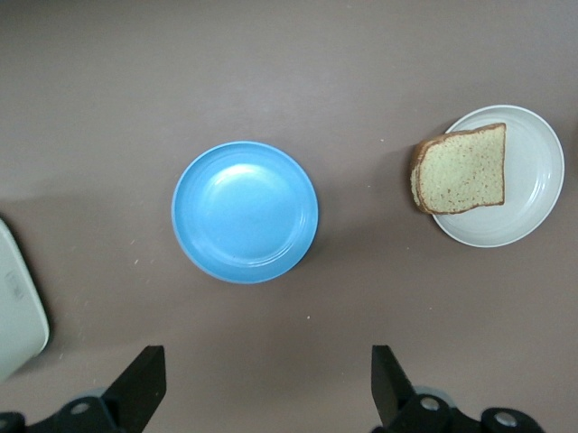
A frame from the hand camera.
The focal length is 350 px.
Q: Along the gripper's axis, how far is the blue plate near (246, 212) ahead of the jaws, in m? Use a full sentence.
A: Moving straight along its axis, the tool tip reaches the level of the blue plate near (246, 212) after 0.338 metres.
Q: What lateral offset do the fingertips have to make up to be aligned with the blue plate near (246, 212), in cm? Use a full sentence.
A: The horizontal offset in the image from the tool tip to the blue plate near (246, 212) is 5.6 centimetres left.
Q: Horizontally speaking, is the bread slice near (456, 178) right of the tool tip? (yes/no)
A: yes
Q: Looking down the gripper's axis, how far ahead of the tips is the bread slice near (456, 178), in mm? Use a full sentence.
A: The bread slice near (456, 178) lies ahead of the gripper tips, along the gripper axis, by 314 millimetres.
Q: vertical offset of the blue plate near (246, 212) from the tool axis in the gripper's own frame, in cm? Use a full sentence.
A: For the arm to point straight at the blue plate near (246, 212), its up/down shift in the tool frame is 4.4 centimetres up.
